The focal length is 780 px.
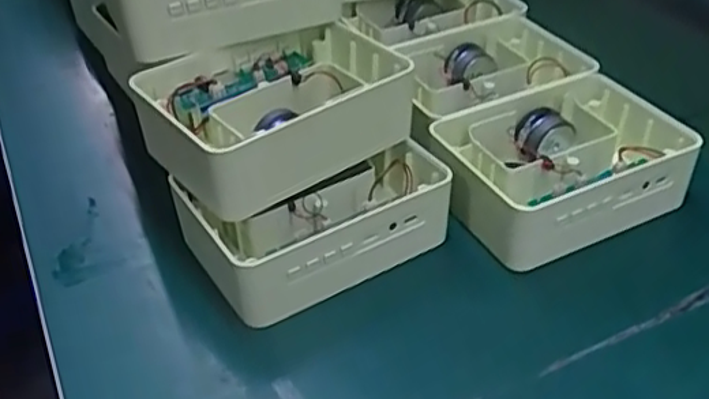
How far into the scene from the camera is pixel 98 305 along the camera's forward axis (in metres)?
0.449

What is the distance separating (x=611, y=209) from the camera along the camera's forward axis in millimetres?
456

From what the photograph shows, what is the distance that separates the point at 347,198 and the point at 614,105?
0.200 m

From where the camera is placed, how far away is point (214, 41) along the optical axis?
473 mm

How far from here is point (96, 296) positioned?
455mm

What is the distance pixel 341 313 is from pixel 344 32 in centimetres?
18.3

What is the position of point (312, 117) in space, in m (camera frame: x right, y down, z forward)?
(-0.022, -0.044, 0.416)

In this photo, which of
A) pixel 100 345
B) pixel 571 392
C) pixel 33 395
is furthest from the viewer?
pixel 33 395

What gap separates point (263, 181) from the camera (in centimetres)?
41.4

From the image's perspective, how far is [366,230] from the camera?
1.411 ft

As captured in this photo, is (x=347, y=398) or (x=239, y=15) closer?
(x=347, y=398)

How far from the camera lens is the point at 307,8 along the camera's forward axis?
1.631 feet

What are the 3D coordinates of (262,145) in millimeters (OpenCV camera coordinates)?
(-47, -28, 403)

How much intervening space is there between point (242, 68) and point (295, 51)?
42 mm

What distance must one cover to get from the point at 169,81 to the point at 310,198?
0.116 meters

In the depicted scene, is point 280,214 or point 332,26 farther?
point 332,26

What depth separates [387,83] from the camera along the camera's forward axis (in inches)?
17.46

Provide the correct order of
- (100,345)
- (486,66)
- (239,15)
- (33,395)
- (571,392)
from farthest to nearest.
(33,395) > (486,66) > (239,15) > (100,345) > (571,392)

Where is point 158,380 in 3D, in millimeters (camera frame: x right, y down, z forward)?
(-101, 94, 407)

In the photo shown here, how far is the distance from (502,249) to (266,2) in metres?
0.205

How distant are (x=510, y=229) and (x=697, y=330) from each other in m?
0.112

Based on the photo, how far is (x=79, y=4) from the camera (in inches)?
27.34

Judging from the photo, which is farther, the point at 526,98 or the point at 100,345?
the point at 526,98
